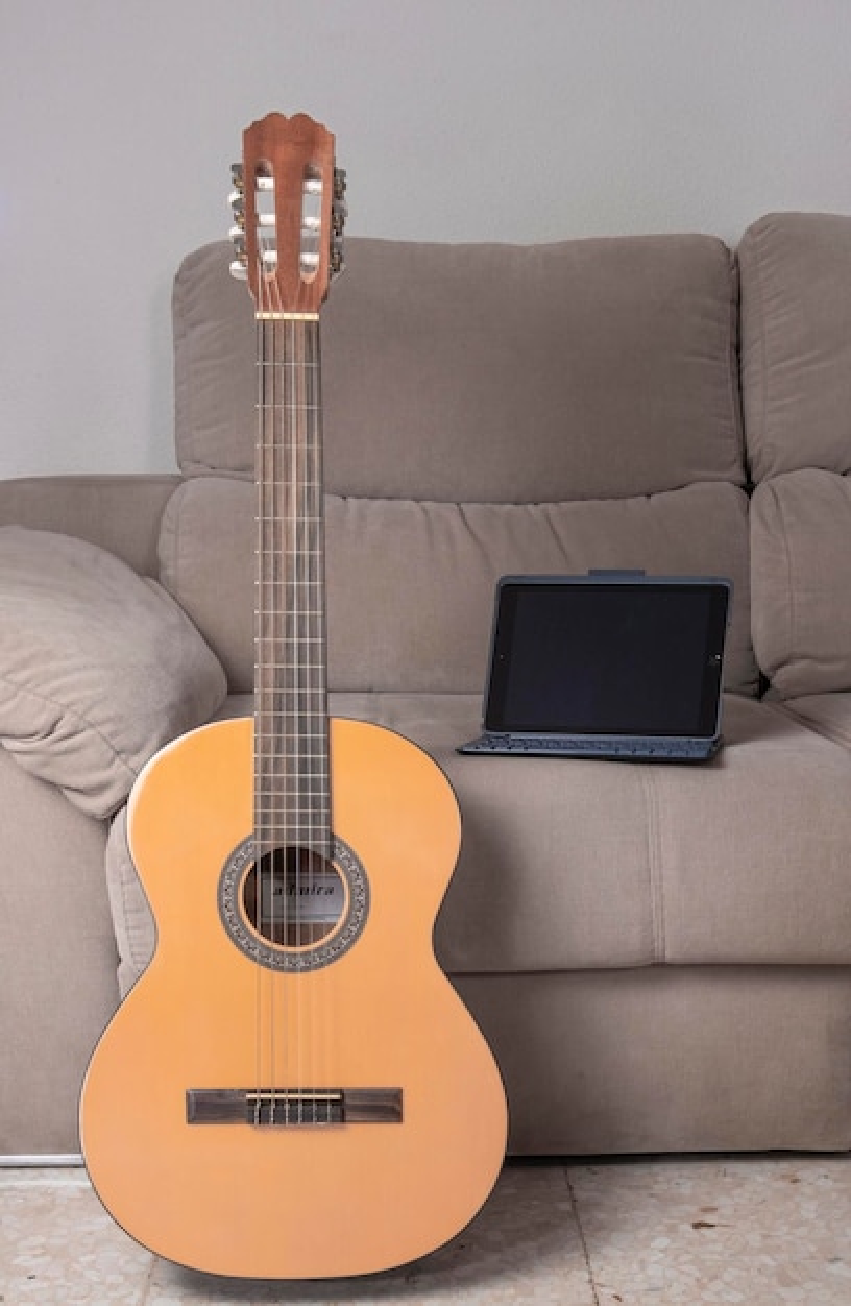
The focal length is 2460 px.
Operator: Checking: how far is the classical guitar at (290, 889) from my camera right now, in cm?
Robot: ~209.7cm.
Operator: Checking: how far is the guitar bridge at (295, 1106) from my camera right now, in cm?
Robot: ~207.0cm.
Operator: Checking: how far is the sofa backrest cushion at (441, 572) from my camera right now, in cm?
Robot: ~281.2cm.
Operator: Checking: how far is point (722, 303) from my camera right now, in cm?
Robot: ~297.8cm.
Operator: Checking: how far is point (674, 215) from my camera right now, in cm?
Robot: ~323.6cm.
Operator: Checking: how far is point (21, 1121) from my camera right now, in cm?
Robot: ~230.3cm.
